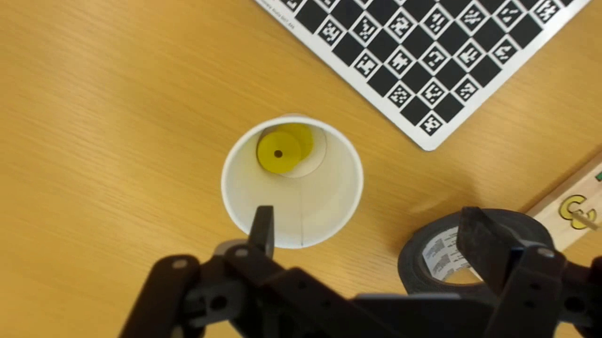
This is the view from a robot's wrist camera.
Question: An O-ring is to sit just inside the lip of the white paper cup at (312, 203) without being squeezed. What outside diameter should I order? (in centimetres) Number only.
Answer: 8.4

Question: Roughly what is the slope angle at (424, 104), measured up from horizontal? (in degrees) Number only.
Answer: 2

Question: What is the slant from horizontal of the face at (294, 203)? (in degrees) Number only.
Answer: 87

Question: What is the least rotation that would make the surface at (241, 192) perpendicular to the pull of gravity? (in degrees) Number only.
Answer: 85

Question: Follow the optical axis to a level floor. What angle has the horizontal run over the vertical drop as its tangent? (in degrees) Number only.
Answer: 20

